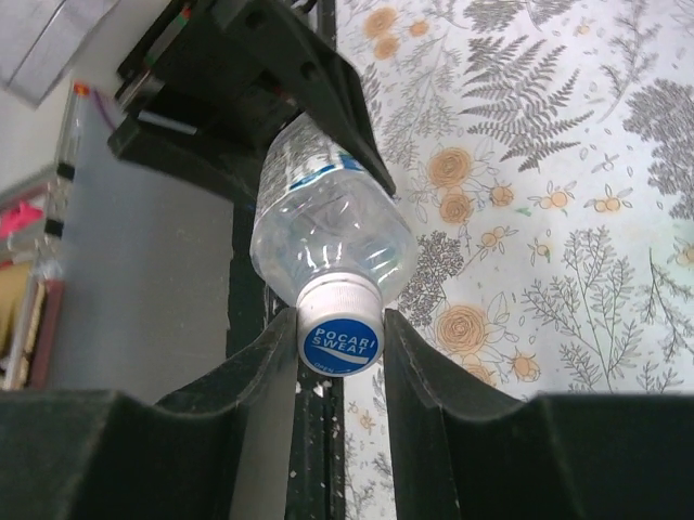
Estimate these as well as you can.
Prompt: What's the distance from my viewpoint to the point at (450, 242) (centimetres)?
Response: roughly 36.6 cm

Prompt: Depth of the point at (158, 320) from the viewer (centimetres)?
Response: roughly 52.2 cm

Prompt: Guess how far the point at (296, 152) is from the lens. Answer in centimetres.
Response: roughly 20.3 cm

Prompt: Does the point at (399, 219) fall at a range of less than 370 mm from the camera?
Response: yes

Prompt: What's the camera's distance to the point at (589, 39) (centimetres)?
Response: roughly 35.5 cm

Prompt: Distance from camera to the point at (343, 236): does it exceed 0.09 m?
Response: yes

